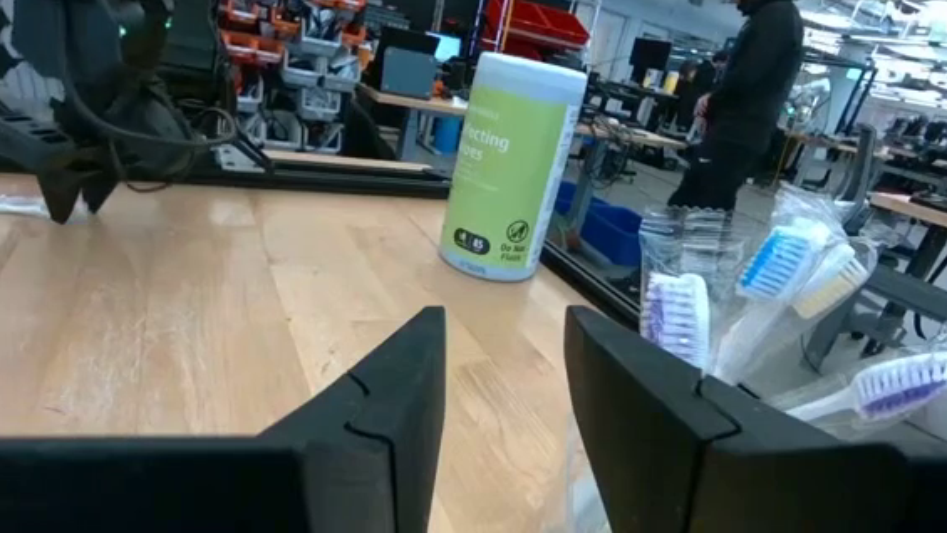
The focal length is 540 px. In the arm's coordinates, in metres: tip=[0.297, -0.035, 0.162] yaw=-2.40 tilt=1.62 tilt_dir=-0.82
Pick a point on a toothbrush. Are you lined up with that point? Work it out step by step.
Toothbrush: pixel (894, 388)
Going straight down, the gripper lands: below the picture
Offset right in the picture: about 0.130 m
Offset up in the picture: about 0.042 m
Picture right, in the arm's axes = (cos(yaw), sin(yaw)) = (cos(-2.40), sin(-2.40)) = (-0.737, -0.675)
Picture up, in the arm's axes = (-sin(yaw), cos(yaw)) = (0.675, -0.737)
Move = offset right * picture right + offset up * picture up = 0.130 * (-0.737, -0.675) + 0.042 * (0.675, -0.737) = (-0.067, -0.119) m
Target = tip + move = (0.297, -0.035) + (-0.067, -0.119) = (0.230, -0.154) m
Distance to move = sqrt((-0.067)^2 + (-0.119)^2) = 0.137 m
Lined up (within 0.02 m)? 0.137 >= 0.02, so no
